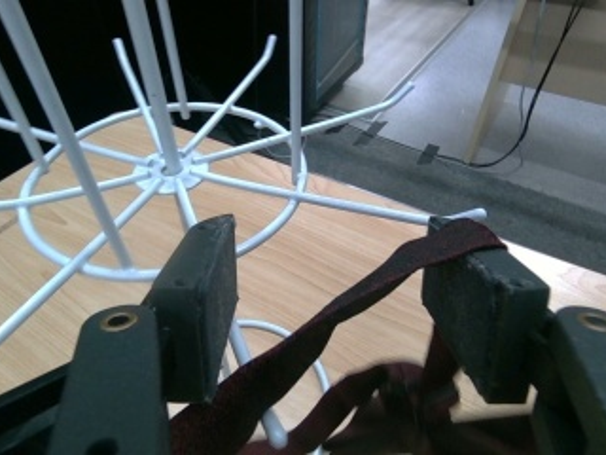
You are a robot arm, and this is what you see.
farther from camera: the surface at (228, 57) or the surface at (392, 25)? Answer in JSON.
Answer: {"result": "surface at (392, 25)"}
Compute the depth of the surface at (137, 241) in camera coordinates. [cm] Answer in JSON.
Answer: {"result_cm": 40}
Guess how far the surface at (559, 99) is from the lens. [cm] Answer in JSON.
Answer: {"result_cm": 195}
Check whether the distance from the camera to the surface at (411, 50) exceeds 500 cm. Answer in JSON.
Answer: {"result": false}
